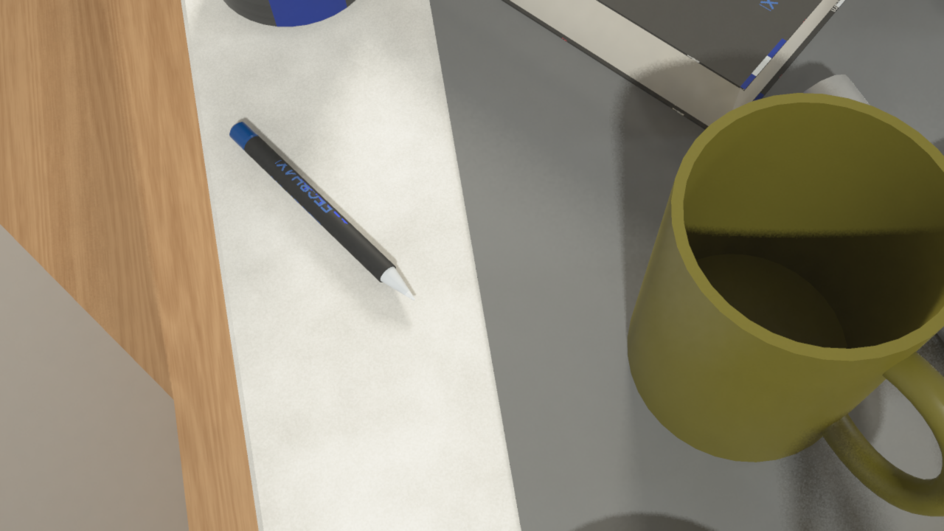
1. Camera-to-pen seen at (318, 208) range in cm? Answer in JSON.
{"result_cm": 35.1}
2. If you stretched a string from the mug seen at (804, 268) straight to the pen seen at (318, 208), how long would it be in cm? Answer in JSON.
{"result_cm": 16.9}
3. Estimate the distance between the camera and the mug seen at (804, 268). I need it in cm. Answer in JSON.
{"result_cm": 33.1}
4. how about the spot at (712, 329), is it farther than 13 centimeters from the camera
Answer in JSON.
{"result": true}
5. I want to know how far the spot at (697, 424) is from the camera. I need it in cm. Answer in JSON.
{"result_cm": 29.8}
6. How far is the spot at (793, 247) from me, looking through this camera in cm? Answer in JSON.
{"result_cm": 32.6}
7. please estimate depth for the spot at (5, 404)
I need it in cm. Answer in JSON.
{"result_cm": 74.1}
